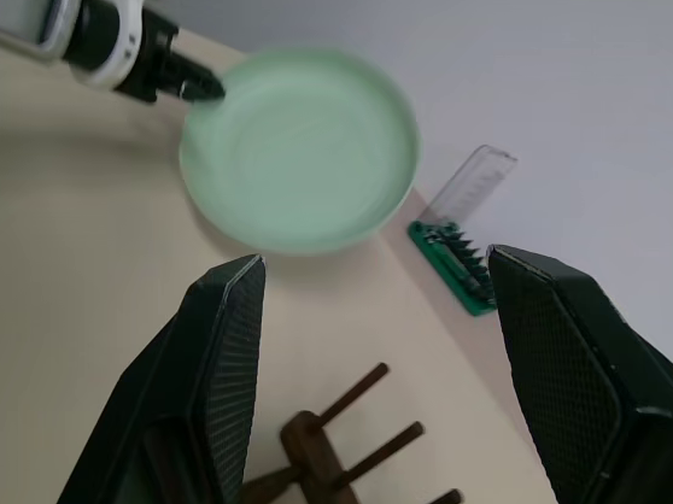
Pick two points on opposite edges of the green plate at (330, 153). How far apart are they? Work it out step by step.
Physical size: about 20.0 cm
Opposite edges: (180, 153), (420, 153)
Size in pixels = 420 - 180 = 240 px
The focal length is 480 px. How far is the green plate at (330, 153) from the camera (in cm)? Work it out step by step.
Distance from the camera = focal length * physical size / size in pixels = 480 * 20.0 / 240 = 40.0 cm
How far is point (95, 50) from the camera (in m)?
0.30
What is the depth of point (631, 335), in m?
0.07
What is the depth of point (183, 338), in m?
0.07
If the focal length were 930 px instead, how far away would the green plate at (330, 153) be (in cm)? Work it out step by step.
Distance from the camera = focal length * physical size / size in pixels = 930 * 20.0 / 240 = 77.5 cm
